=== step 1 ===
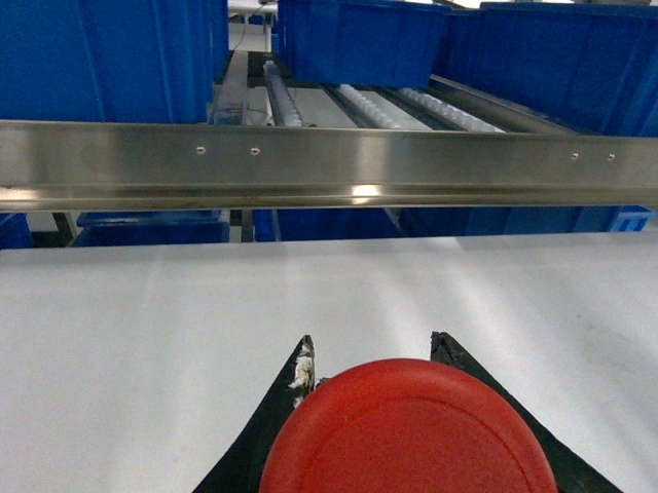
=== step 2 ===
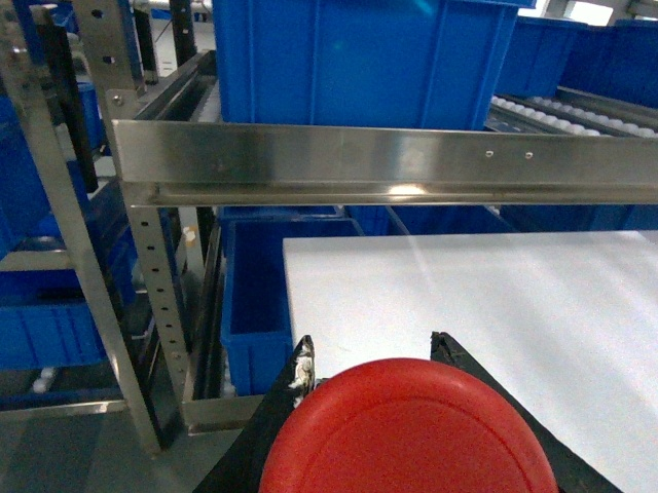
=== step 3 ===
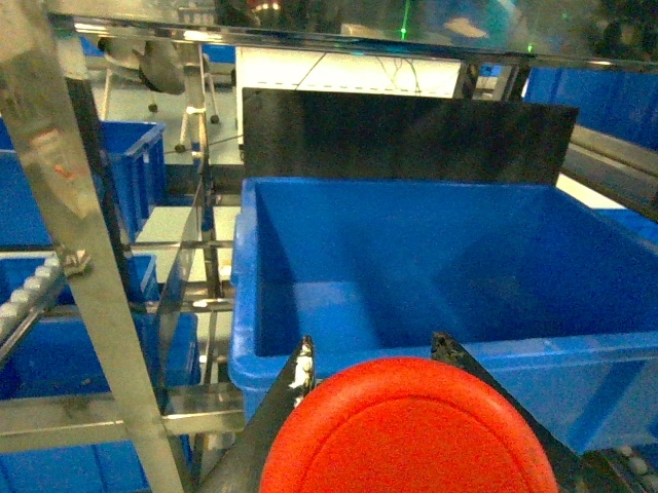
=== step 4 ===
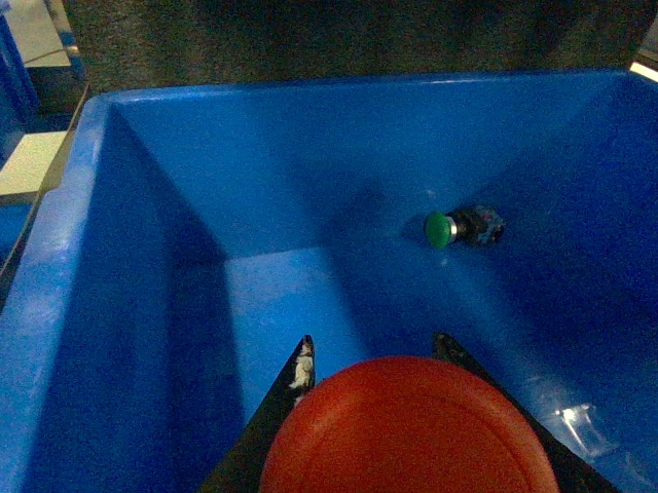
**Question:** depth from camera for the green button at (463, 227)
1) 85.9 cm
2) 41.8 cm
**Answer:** 2

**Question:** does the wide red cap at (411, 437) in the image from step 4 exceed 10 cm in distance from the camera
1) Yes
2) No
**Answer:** 2

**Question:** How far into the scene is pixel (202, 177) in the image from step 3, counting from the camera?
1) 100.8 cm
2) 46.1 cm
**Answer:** 1

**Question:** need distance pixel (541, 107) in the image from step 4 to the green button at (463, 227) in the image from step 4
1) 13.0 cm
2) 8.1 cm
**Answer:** 1

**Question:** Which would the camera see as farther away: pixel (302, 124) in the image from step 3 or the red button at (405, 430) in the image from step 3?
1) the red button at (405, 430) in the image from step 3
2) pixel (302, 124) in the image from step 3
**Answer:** 2

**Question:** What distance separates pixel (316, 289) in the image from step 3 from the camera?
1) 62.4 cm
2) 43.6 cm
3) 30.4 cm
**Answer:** 1

